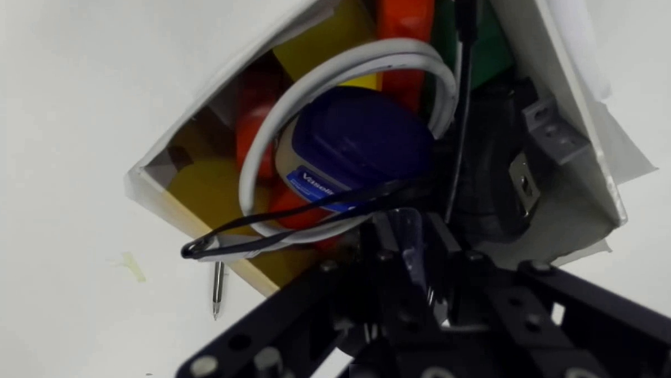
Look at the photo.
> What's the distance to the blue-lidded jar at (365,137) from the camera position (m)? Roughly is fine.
~0.16 meters
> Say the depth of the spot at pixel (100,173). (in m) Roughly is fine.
~0.29 meters
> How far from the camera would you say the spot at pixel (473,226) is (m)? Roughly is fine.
~0.19 meters
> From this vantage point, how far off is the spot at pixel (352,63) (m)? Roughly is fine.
~0.14 meters
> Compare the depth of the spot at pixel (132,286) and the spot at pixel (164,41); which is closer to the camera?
the spot at pixel (164,41)
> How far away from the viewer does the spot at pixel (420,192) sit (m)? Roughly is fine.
~0.18 meters
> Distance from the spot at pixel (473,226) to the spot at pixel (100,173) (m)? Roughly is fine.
~0.27 meters
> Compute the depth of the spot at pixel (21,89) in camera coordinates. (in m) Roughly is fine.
~0.25 meters
